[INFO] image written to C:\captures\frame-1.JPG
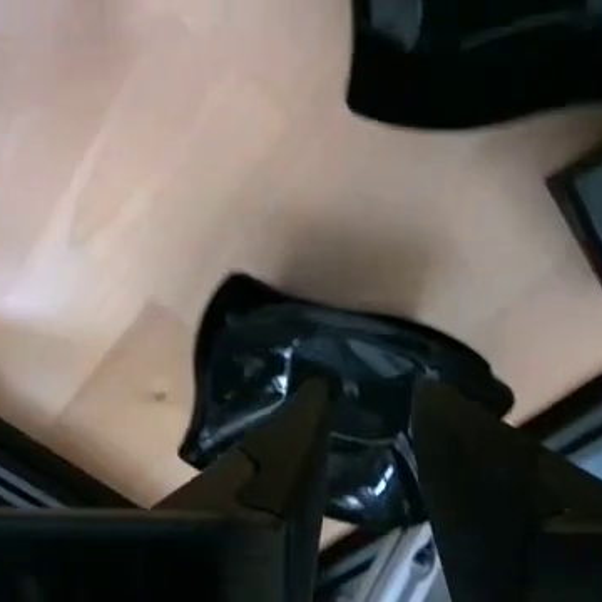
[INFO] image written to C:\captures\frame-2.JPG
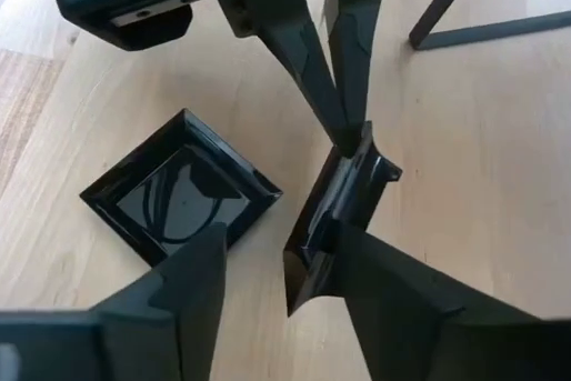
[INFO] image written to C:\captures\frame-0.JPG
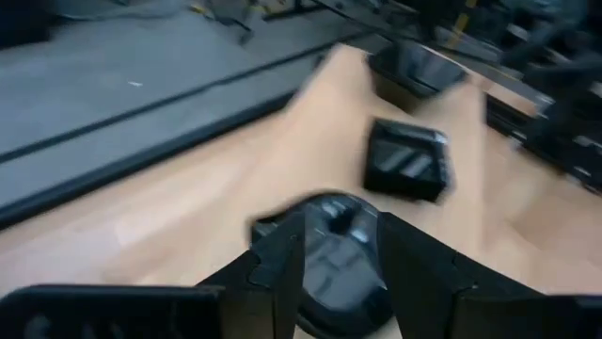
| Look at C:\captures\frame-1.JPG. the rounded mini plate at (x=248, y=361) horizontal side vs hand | left |
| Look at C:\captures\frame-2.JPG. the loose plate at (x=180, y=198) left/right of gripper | left |
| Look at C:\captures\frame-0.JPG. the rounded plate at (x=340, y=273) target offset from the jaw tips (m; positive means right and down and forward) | 0.011, 0.059, 0.048 |
